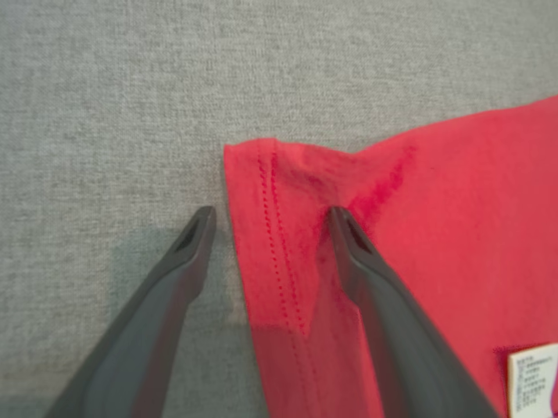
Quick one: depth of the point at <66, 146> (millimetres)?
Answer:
About 86 mm
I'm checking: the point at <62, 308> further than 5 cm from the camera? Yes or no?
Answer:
Yes
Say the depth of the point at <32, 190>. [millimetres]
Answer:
About 82 mm
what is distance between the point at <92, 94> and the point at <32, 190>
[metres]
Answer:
About 0.037 m
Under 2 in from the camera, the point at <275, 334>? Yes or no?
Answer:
No
